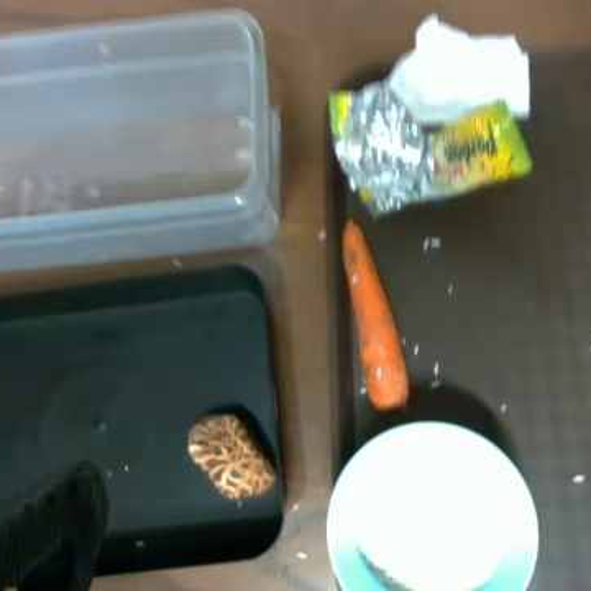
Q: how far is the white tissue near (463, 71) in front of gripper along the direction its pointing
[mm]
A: roughly 355mm
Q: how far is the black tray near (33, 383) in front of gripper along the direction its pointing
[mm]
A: roughly 246mm
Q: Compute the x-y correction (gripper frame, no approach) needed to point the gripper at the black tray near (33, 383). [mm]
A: left 234mm, down 154mm
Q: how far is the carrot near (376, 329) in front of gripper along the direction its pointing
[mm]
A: roughly 238mm
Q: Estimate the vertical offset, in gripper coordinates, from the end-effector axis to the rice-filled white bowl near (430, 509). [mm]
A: down 198mm
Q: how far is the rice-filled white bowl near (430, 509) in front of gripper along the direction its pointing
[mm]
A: roughly 173mm
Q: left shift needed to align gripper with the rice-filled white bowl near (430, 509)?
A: no
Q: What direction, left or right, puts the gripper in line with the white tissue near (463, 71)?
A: right
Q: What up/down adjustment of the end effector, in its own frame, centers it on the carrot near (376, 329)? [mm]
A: down 103mm
